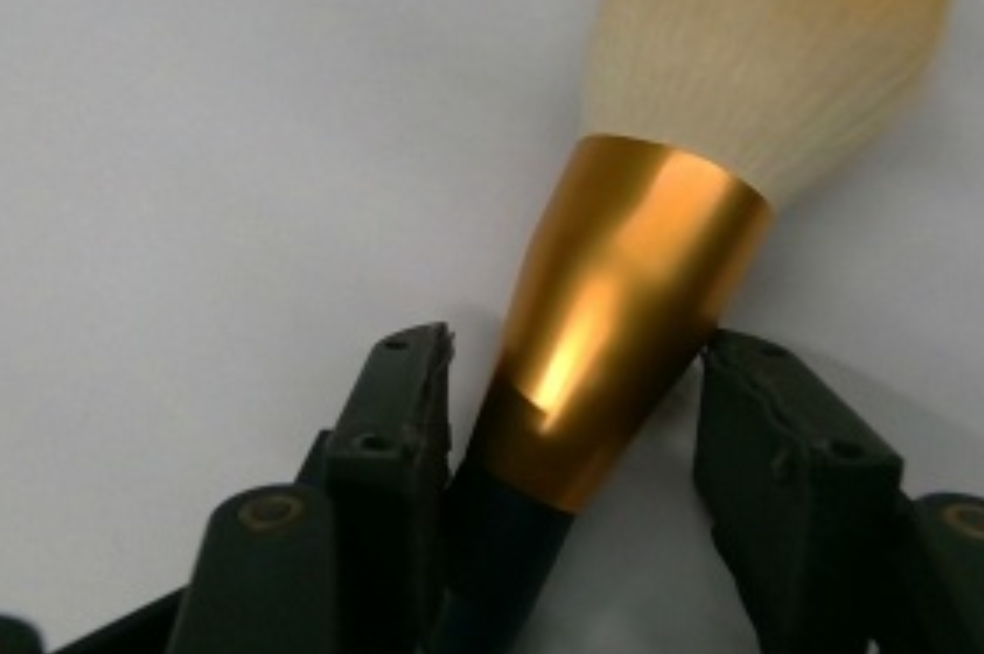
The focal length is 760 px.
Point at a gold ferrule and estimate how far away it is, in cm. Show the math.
Position in the image: (653, 229)
Edges: (521, 488), (689, 153)
Size in the image = √((689 − 521)² + (488 − 153)²) = 375 px
True size ≈ 4.1 cm
Depth = focal length × true size / size in the image = 760 × 4.1 / 375 = 8.3 cm
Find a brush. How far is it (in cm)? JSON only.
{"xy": [775, 5], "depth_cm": 7.8}
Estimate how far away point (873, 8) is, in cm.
7.8
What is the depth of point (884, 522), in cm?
6.7
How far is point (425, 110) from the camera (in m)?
0.127
